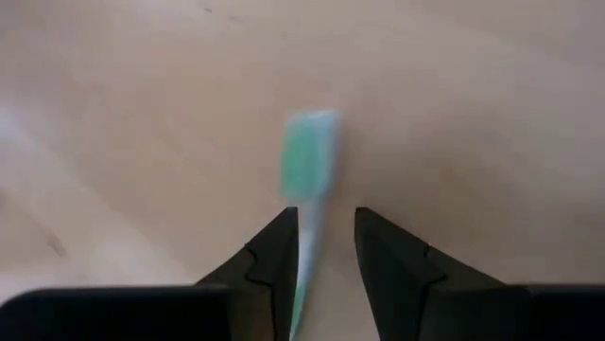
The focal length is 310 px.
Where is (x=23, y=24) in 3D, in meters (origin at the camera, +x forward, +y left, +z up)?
(0.188, 0.171, 0.088)

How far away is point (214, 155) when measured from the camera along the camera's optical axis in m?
0.13

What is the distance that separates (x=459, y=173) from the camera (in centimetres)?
9.5

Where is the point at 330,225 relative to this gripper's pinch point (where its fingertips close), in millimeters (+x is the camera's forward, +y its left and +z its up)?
(4, 0, -3)

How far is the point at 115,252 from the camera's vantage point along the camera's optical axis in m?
0.16

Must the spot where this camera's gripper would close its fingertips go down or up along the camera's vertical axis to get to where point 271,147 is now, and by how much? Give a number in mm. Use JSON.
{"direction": "up", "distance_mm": 27}

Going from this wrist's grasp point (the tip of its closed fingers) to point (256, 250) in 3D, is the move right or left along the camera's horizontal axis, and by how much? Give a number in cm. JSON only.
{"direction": "left", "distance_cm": 2.1}

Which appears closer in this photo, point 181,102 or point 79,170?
point 181,102

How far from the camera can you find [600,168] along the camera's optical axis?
8.2 cm

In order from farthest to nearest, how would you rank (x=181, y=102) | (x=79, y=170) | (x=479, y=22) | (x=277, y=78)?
(x=79, y=170) > (x=181, y=102) > (x=277, y=78) > (x=479, y=22)

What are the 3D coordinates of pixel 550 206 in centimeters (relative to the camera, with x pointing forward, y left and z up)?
(8.6, -7.1, -1.1)

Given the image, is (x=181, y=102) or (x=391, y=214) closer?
(x=391, y=214)

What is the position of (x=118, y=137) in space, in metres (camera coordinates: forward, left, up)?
(0.158, 0.094, 0.016)

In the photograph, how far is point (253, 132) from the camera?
0.409 feet

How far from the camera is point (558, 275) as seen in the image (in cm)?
8.6

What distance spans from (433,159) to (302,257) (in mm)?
60

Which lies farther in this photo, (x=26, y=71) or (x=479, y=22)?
(x=26, y=71)

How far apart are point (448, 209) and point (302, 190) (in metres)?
0.05

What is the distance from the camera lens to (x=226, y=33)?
0.420 ft

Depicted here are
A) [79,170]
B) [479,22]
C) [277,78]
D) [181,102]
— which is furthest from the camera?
[79,170]

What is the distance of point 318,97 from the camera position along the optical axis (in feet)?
0.37

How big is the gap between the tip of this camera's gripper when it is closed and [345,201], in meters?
0.009

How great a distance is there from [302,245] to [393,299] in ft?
0.16

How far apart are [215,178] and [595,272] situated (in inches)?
5.13

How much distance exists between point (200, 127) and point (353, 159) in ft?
0.23

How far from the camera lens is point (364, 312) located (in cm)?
11.0

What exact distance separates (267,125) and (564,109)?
0.09m
